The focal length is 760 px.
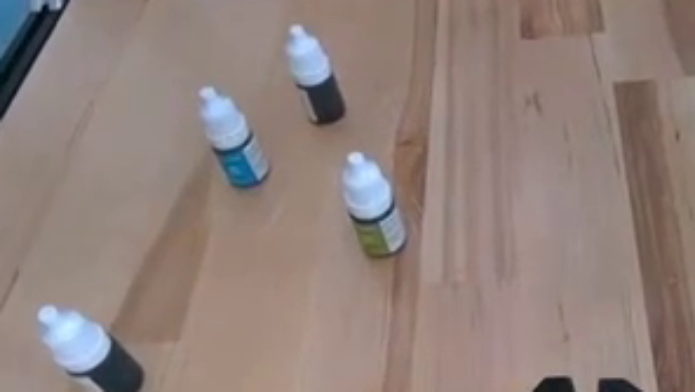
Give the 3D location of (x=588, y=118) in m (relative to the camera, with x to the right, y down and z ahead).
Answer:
(0.110, -0.036, 0.343)

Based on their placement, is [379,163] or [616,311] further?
[379,163]

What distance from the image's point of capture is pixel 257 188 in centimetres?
36.3

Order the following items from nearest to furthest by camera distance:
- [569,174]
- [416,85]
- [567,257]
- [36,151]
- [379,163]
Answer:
[567,257], [569,174], [379,163], [416,85], [36,151]

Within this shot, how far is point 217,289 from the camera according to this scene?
32.8 centimetres

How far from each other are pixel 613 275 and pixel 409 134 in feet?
0.408

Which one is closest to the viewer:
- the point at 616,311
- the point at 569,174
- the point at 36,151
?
the point at 616,311

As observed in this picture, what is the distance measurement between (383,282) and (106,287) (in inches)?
4.64

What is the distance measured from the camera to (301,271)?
32.3cm

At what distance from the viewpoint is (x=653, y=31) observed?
0.373m

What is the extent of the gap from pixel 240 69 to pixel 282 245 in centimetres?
13.0

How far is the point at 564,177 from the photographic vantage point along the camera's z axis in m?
0.322

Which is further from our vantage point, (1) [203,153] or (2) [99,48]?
(2) [99,48]

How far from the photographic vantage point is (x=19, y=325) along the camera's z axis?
341 mm

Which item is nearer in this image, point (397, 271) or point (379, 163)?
point (397, 271)

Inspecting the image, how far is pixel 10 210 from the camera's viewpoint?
1.290ft

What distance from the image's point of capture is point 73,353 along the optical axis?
280 millimetres

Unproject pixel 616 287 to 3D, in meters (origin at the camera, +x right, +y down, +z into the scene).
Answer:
(0.102, 0.034, 0.277)

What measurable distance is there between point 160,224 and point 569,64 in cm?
20.4

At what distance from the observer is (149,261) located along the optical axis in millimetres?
349

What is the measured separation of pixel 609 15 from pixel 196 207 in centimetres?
22.6

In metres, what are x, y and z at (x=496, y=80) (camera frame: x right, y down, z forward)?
(0.074, -0.057, 0.376)

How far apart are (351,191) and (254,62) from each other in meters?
0.157
